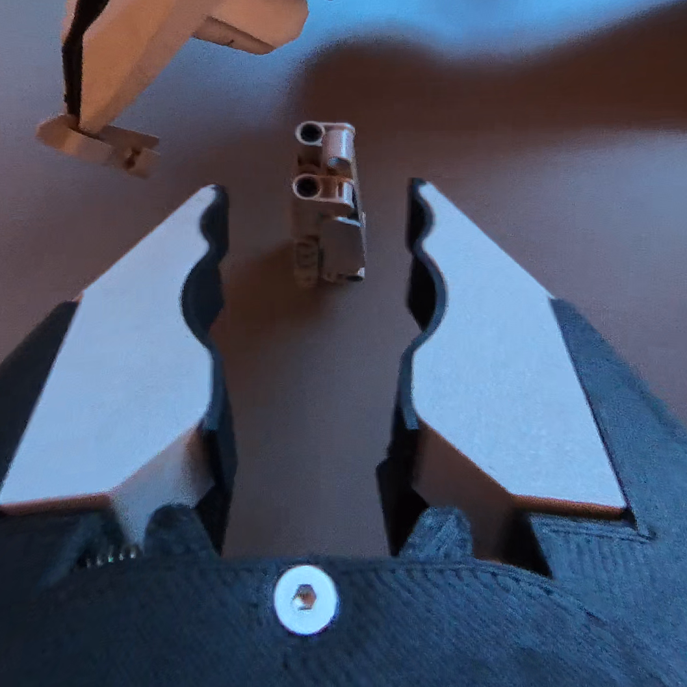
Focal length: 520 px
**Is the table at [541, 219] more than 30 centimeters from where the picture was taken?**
nope

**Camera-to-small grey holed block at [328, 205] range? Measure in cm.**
12.3 centimeters

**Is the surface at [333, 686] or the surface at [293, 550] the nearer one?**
the surface at [333, 686]

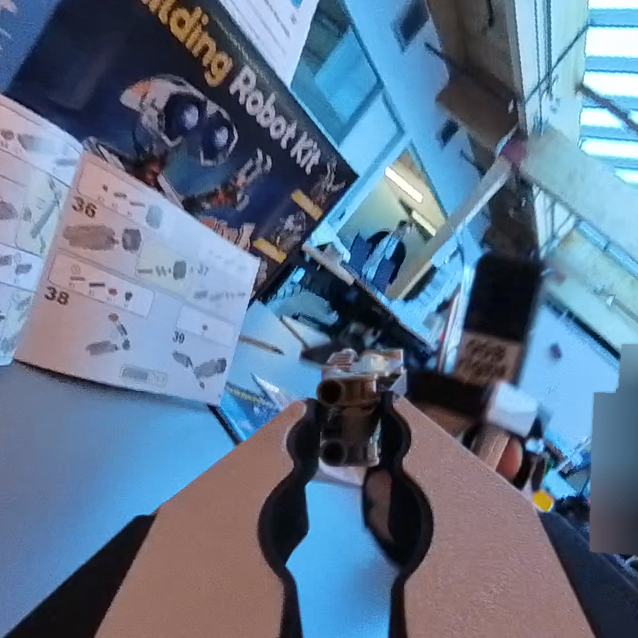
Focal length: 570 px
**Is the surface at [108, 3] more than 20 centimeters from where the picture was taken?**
yep

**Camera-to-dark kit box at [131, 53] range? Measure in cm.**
34.6 centimeters

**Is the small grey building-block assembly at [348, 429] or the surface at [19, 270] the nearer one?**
the small grey building-block assembly at [348, 429]

